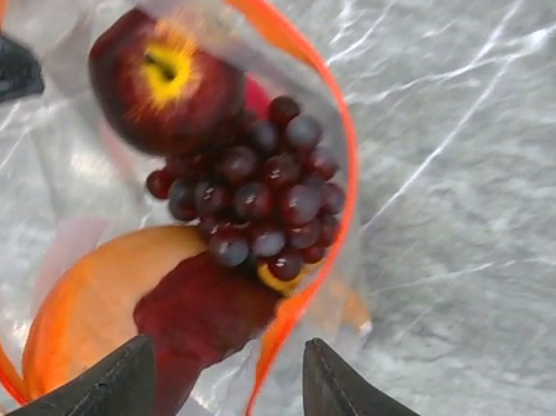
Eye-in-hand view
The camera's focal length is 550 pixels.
In this image, the red round fruit seen at (286, 264) sits on the gripper's right.
The approach depth from the fingertips to the red round fruit seen at (286, 264) is about 93 mm.
